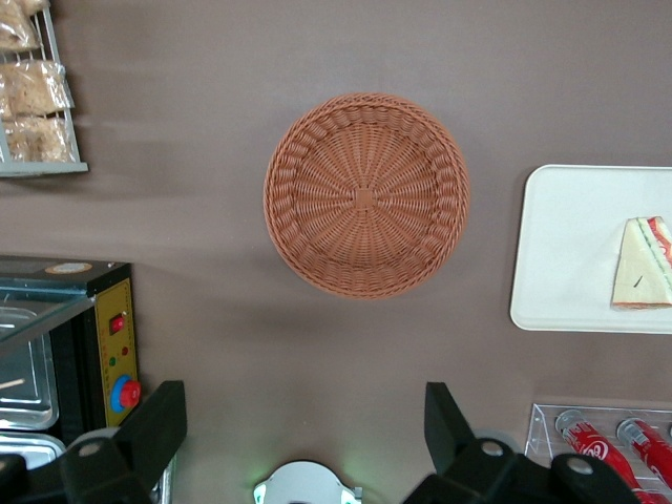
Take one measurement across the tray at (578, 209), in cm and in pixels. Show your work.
Real size: about 27.0 cm
Edge pixels: (590, 331), (595, 165)
Apparent size = sqrt((595 - 590)^2 + (331 - 165)^2) = 166 px
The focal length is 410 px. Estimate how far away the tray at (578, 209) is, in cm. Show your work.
Depth = focal length * real size / apparent size = 410 * 27.0 / 166 = 66.7 cm
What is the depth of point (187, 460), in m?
0.762
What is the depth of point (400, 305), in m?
0.675
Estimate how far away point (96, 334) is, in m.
0.579
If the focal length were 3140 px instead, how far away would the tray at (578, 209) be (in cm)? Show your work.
Depth = focal length * real size / apparent size = 3140 * 27.0 / 166 = 510.7 cm
